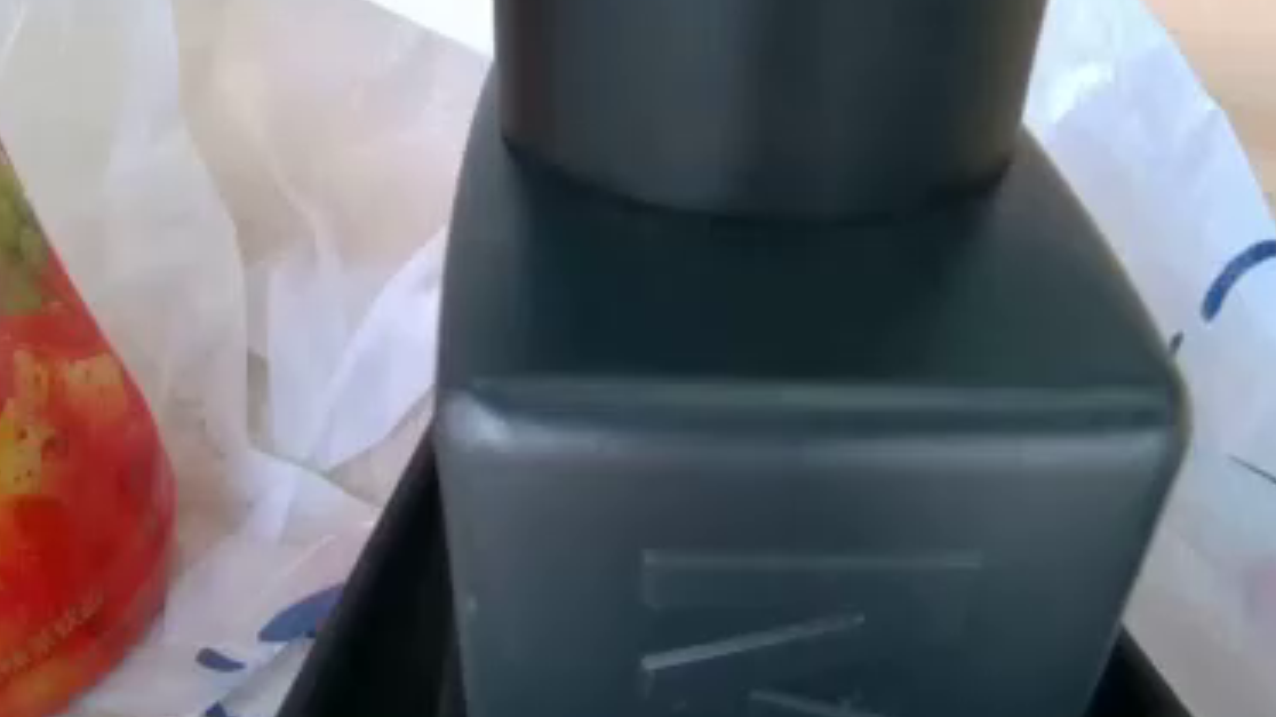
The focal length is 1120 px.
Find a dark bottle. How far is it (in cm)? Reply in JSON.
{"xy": [811, 430], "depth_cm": 4.9}
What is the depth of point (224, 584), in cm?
16.7
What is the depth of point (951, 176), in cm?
6.1
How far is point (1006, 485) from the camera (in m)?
0.050
